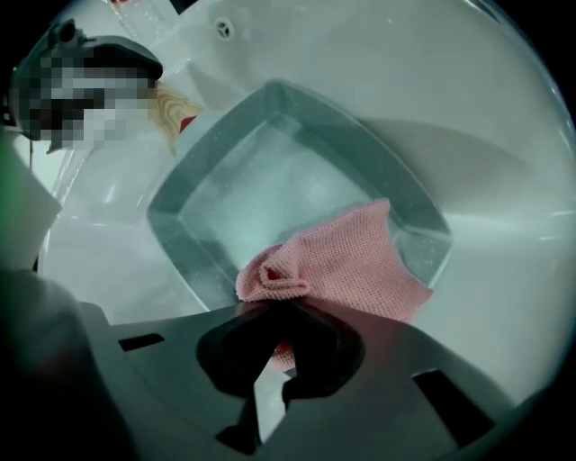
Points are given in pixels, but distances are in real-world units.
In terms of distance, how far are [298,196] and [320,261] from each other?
5.8 centimetres

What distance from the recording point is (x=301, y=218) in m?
0.111

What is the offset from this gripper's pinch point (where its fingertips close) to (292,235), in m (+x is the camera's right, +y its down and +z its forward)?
(0.011, -0.047, 0.004)

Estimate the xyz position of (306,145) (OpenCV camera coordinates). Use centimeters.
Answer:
(1.8, -7.5, 11.1)

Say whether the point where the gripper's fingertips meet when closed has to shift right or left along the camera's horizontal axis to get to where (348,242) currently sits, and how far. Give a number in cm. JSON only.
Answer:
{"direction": "right", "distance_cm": 6.2}

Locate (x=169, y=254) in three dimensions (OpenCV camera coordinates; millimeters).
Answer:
(-92, 21, 86)

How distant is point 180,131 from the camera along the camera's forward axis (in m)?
0.079

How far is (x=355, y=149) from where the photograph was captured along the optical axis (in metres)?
0.092

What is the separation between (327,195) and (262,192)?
0.055 m

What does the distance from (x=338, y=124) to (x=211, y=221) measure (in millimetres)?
136

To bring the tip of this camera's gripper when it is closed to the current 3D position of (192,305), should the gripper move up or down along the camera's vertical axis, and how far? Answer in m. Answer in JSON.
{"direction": "down", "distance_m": 0.038}

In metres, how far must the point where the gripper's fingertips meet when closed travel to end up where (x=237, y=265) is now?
0.043

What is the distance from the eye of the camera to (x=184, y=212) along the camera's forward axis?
0.117 metres

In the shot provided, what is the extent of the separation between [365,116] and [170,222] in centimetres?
18.5

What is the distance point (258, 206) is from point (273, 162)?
0.136 ft

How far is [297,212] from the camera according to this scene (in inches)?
4.37

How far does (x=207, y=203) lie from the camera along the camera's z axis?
4.54 inches

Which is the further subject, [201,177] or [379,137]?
[201,177]

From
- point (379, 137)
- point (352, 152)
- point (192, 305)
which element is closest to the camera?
point (379, 137)

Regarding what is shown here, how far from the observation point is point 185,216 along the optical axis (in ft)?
0.385

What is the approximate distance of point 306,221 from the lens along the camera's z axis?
111 mm

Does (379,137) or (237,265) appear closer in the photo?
(379,137)

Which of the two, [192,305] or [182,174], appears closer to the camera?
[182,174]

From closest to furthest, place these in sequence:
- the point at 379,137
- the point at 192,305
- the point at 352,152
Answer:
the point at 379,137
the point at 352,152
the point at 192,305

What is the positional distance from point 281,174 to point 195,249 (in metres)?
0.103

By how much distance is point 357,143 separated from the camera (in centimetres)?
8.8

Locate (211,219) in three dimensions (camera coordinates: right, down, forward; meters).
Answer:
(-0.069, -0.008, 0.115)
